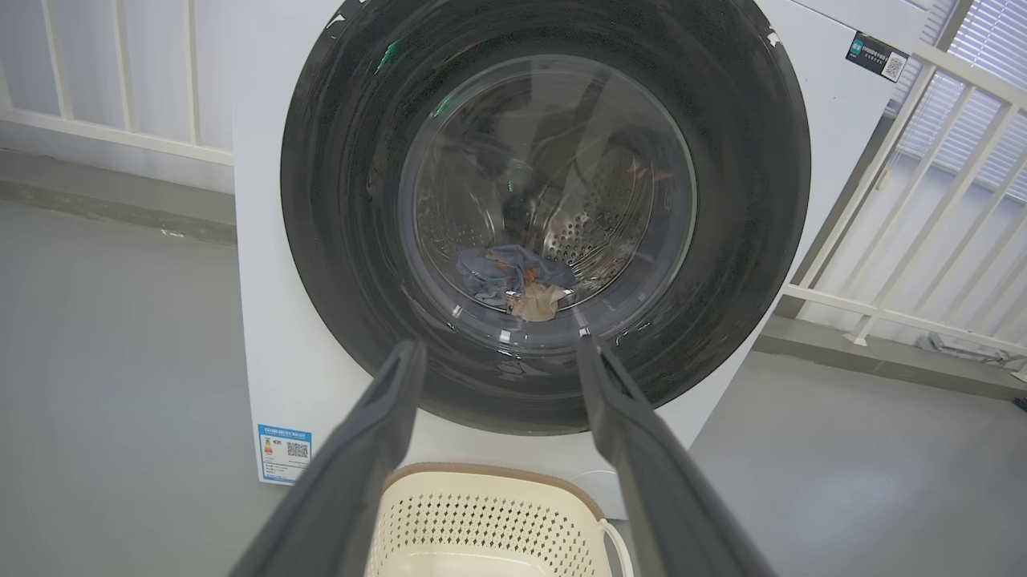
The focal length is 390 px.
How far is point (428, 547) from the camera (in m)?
0.508
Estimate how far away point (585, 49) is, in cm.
30.9
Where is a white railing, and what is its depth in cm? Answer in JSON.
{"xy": [878, 307], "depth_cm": 102.3}
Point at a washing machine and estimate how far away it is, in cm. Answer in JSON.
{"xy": [611, 139], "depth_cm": 37.4}
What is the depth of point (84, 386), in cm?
59.4
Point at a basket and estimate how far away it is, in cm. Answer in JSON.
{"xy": [476, 519], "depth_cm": 51.1}
